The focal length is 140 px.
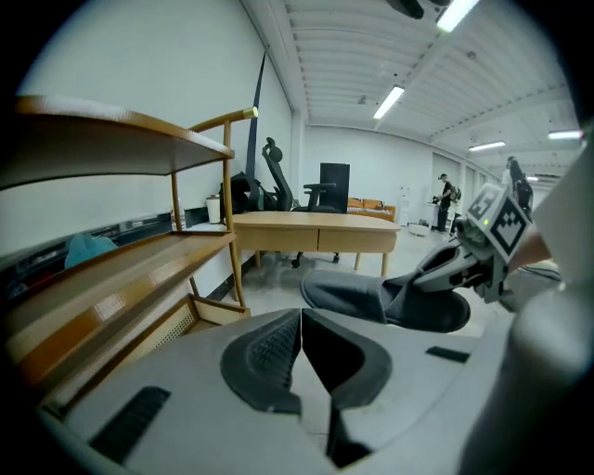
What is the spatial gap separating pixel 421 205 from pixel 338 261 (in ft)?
14.24

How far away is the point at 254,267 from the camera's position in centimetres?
111.3

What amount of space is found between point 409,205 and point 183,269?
5.05 m

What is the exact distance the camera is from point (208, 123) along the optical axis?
29.9cm

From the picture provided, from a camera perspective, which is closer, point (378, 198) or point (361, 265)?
point (361, 265)

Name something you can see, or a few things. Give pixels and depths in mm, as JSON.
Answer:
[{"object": "slipper", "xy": [358, 295], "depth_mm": 203}]

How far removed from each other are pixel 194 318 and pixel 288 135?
3.21 metres

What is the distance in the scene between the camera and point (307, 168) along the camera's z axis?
3.70m

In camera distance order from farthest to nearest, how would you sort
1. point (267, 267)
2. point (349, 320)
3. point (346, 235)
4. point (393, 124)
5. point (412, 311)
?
point (393, 124), point (267, 267), point (346, 235), point (412, 311), point (349, 320)

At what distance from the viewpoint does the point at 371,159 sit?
135.28 inches

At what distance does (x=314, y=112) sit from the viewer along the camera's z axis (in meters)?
3.02

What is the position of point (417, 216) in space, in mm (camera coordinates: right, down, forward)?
(3752, -669, 3578)

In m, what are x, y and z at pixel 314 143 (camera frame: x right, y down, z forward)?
(0.462, -2.715, 3.529)

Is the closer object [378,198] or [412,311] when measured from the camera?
[412,311]

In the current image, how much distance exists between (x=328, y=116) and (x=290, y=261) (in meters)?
4.20

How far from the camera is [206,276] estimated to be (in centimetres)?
60.1

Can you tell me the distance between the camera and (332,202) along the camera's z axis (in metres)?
1.83

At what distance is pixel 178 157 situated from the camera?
0.23 meters
